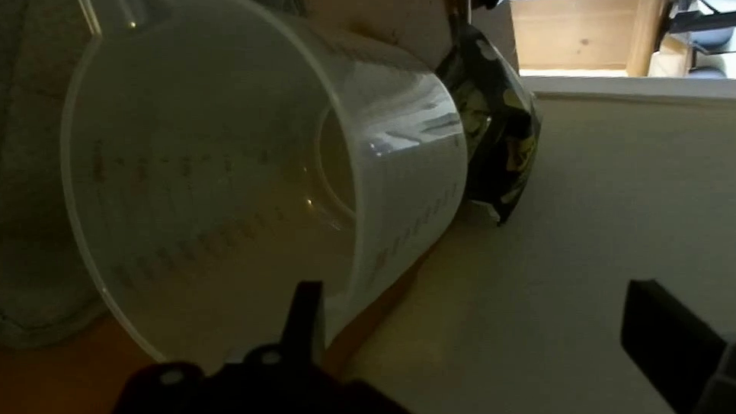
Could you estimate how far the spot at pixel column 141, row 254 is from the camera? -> 23.9 cm or so.
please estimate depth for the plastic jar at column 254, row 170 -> The camera is 28.1 cm from the plastic jar at column 254, row 170.
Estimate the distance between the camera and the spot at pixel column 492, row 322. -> That's 40.9 cm.
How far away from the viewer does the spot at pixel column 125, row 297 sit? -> Around 23.0 cm.
